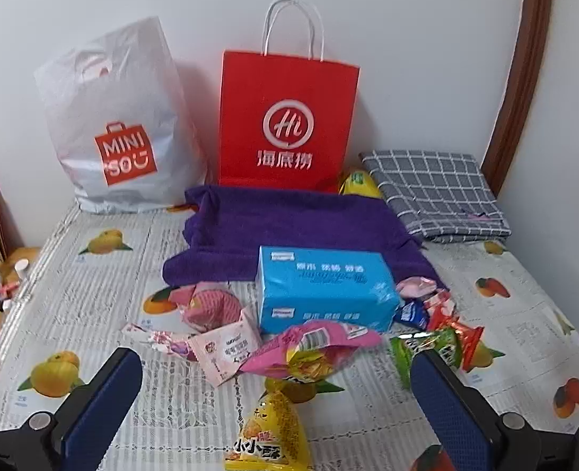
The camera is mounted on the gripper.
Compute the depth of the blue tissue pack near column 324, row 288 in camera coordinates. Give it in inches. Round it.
13 inches
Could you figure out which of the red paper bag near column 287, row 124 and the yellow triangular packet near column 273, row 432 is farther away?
the red paper bag
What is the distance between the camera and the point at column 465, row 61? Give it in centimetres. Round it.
60 centimetres
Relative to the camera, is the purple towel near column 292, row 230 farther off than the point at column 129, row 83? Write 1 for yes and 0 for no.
1
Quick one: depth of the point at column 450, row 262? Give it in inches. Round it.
21 inches
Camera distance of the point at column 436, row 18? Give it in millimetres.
536 millimetres
